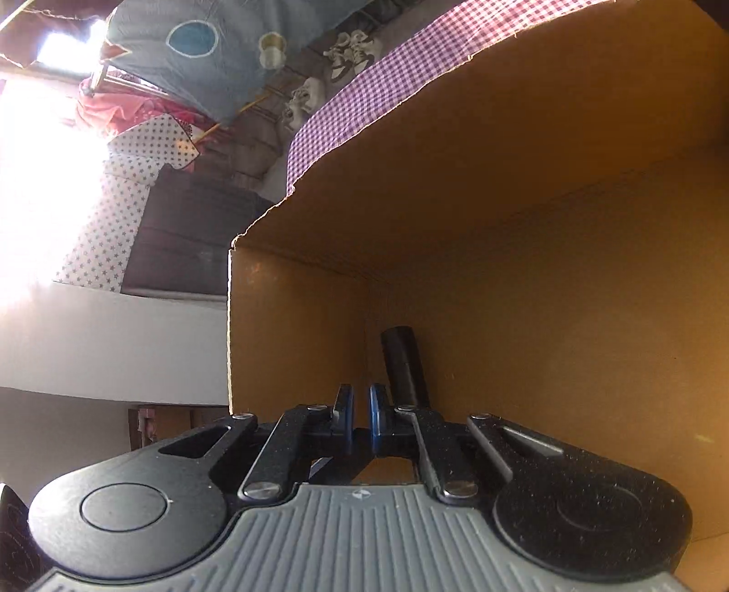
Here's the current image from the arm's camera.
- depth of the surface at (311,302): 220 millimetres.
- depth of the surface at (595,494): 49 millimetres.
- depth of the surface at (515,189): 147 millimetres.
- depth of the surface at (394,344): 206 millimetres.
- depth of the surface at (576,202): 144 millimetres.
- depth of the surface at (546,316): 152 millimetres.
